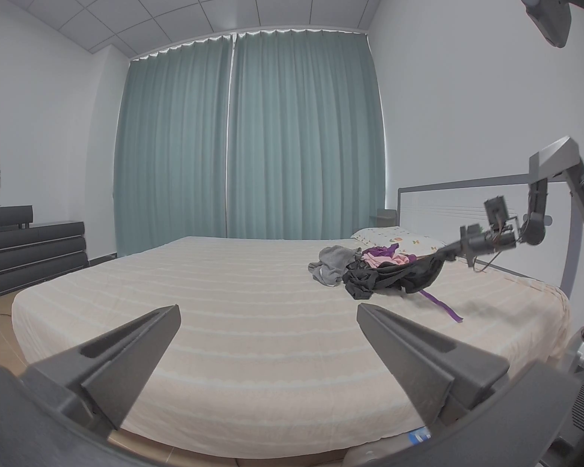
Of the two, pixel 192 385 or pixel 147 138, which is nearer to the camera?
pixel 192 385

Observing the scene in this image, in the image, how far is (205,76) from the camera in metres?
1.68

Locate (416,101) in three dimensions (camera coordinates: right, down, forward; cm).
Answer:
(104.8, -103.2, 122.4)

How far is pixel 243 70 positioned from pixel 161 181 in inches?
63.74

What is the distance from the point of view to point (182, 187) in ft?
6.17

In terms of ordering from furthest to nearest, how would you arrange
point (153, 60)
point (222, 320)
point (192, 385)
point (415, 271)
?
point (153, 60) → point (415, 271) → point (222, 320) → point (192, 385)

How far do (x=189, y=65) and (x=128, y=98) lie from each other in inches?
38.48

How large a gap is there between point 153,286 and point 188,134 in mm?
1873

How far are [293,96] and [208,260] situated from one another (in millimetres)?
1858

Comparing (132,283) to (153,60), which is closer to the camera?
(132,283)

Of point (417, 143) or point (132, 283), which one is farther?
point (417, 143)

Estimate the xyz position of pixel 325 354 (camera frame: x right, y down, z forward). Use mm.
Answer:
(77, 260, 381)

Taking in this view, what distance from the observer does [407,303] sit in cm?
57.7

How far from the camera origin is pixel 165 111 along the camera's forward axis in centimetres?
172.2

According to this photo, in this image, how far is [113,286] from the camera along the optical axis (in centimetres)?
53.7

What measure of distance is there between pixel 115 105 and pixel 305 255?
9.882ft

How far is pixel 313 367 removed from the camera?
344mm

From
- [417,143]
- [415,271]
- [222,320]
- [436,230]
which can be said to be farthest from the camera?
[417,143]

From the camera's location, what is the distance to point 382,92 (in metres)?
1.71

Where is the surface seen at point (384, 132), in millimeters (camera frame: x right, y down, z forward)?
(1033, -1065, 1835)

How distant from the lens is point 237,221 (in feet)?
6.44

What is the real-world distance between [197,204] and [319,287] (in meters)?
1.71

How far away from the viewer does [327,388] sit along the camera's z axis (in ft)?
0.97
